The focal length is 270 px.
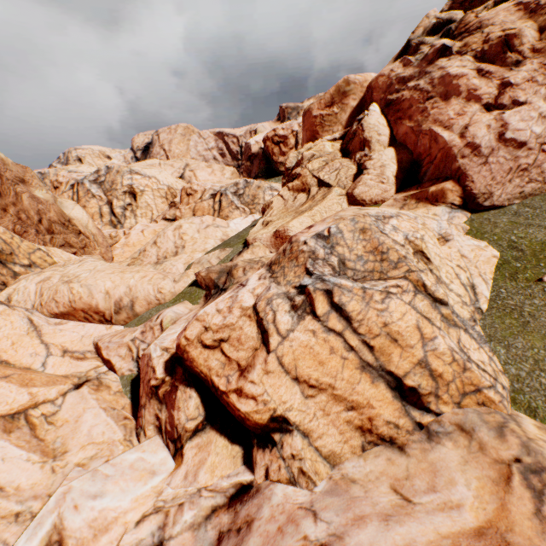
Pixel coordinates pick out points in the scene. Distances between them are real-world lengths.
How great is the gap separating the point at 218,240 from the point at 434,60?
36.3ft

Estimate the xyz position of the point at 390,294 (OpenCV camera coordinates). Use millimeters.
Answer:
(2120, 393, 4934)

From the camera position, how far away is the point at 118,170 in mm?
43344

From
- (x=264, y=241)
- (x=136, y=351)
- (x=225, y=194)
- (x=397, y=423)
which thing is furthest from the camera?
(x=225, y=194)

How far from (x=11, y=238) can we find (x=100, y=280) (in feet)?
22.3

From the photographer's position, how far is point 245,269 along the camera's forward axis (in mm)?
8555

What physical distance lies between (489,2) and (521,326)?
12578mm

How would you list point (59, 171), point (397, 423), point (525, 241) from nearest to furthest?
point (397, 423), point (525, 241), point (59, 171)

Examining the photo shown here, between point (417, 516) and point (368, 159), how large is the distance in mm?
10107

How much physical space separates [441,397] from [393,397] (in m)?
0.80

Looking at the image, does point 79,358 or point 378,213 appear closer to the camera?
point 378,213

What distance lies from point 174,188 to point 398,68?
1606 inches

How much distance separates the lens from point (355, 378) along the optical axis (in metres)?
4.75

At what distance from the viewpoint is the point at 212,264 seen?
411 inches

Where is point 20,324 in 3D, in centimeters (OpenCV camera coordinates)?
(-814, 167, 881)

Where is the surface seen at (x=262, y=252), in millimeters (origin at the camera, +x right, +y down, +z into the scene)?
(-390, -764, 9977)

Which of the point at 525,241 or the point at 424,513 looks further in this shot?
the point at 525,241

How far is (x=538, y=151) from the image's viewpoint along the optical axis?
23.9 feet

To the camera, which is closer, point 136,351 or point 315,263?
point 315,263

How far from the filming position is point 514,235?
267 inches

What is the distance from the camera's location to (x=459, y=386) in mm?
4660

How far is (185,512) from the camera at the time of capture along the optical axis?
4332 millimetres

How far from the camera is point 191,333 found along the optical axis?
5.41 m
